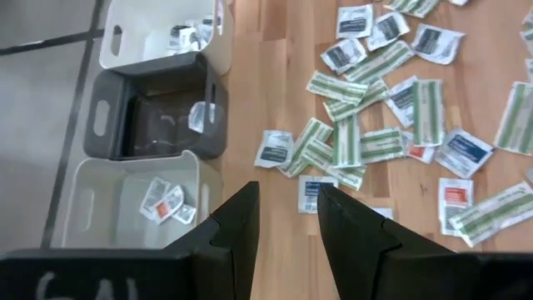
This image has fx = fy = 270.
Along the camera's depth axis, is the green-and-white bandage packet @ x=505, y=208 closer or farther than the dark bin @ x=151, y=91?
closer
Which way, left or right, should the green-and-white bandage packet be dragged across the image to reach the dark bin @ x=151, y=91?
left
Along the horizontal axis of the image, is the white bin @ x=106, y=224 left or right of the green-and-white bandage packet?
left
With a forward move of 100 mm, do the fingertips end up short of where they'd be level with the white bin @ x=106, y=224? True or false?
True
Measured from the dark bin @ x=151, y=91, is the green-and-white bandage packet up or down in the camera frame?
down
